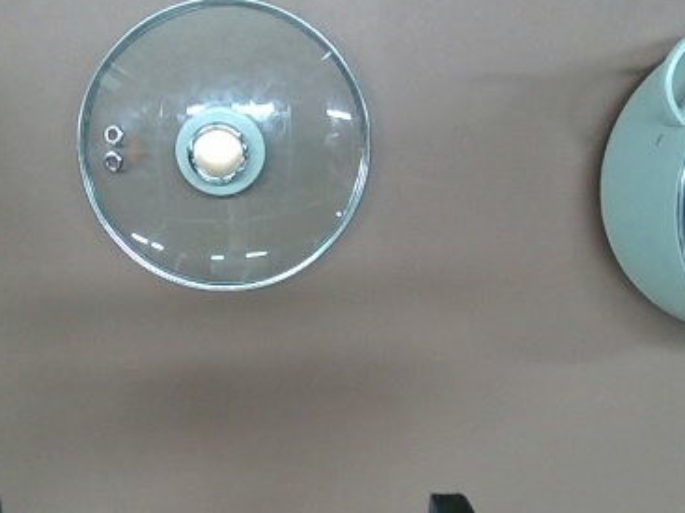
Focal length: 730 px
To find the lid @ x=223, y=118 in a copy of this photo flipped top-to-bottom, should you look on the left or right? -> left
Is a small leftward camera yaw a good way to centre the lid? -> yes
